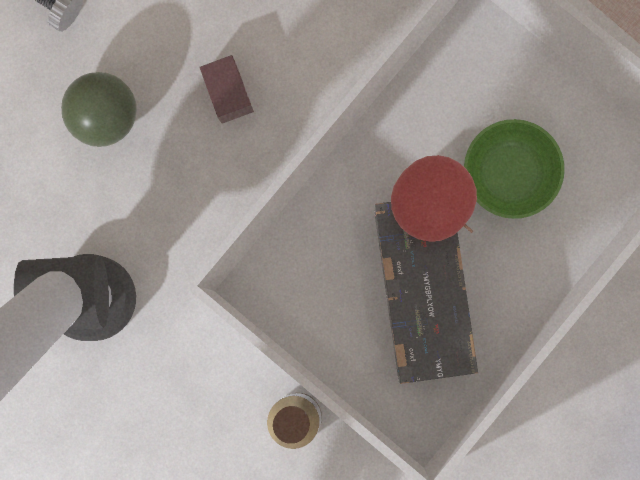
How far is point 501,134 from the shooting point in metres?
1.116

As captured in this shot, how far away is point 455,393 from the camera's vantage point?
1.114 meters

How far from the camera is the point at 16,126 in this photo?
1.150 meters

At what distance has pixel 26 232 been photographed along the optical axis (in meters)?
1.142

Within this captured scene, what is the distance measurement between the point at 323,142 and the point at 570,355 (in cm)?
29.7

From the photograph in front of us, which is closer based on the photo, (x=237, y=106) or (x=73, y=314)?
(x=73, y=314)

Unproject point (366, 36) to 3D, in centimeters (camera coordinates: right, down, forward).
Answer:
(4.3, -18.7, 114.5)

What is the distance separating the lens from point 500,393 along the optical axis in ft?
3.353

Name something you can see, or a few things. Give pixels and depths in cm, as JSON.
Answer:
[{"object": "bottle", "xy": [294, 420], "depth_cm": 102.0}, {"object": "box", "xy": [425, 303], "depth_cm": 106.1}]

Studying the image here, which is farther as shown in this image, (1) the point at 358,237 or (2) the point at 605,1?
(2) the point at 605,1

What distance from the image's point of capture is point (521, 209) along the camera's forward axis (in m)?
1.108

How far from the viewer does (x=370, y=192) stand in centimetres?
113.1

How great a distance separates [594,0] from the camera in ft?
5.890

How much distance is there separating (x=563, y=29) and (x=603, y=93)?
3.73 inches

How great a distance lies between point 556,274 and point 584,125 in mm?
138

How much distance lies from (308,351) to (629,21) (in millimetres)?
910

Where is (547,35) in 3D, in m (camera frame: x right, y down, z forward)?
(0.203, -0.182, 1.110)
